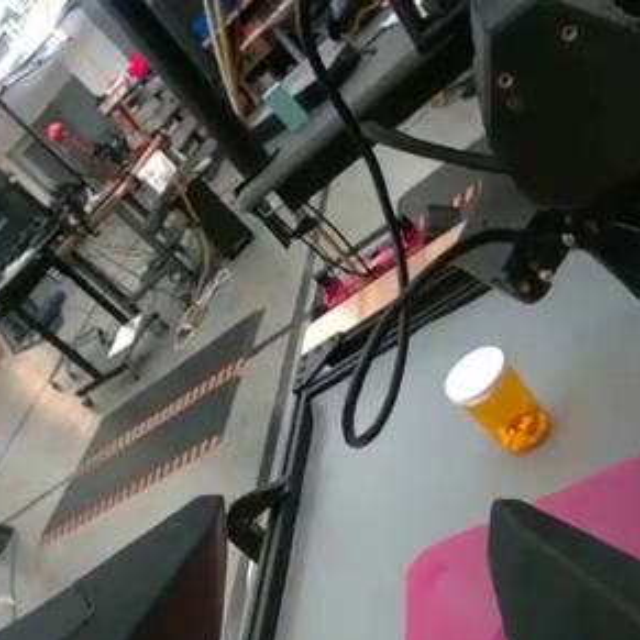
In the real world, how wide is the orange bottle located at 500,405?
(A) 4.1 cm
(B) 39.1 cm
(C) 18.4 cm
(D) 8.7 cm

A

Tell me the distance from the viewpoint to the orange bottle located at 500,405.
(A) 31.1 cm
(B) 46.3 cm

B

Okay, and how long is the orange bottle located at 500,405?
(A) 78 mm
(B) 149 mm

A

